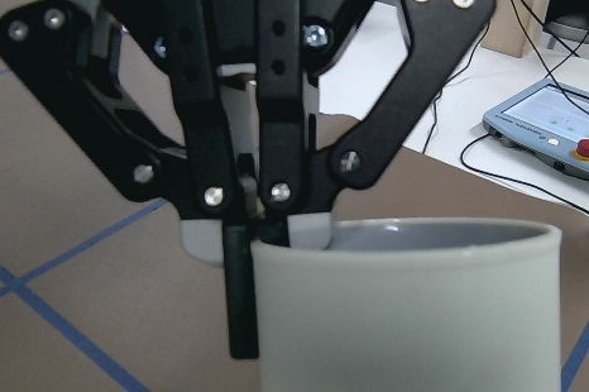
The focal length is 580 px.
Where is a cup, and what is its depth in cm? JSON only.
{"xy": [410, 334], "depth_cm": 13.1}
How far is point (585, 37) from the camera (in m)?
1.455
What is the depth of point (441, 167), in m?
0.660
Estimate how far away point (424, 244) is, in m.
0.197
